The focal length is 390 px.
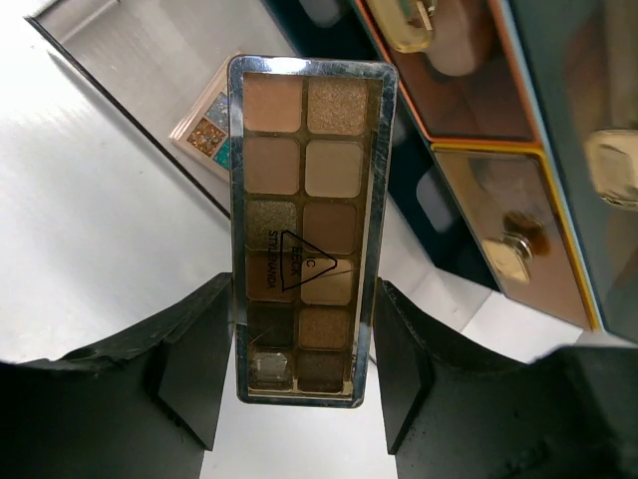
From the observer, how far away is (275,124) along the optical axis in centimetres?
12.0

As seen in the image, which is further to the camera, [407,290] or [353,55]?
[407,290]

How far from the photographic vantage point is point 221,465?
317 mm

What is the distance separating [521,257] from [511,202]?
0.126 ft

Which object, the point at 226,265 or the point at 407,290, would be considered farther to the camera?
the point at 407,290

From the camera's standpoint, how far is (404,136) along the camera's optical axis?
0.333 m

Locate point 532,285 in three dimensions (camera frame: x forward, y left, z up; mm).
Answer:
(274, -151, -30)

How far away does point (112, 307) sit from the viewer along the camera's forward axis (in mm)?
245

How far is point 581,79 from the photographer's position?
147mm

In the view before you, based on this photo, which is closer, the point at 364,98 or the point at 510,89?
the point at 364,98

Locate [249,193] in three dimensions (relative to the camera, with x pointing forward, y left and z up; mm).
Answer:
(128, 23, 16)

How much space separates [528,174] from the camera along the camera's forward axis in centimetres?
20.0

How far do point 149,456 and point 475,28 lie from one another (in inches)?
7.20

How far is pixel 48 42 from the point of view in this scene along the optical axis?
0.199 meters

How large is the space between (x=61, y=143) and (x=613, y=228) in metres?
0.289

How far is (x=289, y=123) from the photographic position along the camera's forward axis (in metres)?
0.120

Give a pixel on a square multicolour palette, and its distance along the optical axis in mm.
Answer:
(204, 135), 250 mm

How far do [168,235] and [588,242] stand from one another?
0.247 m
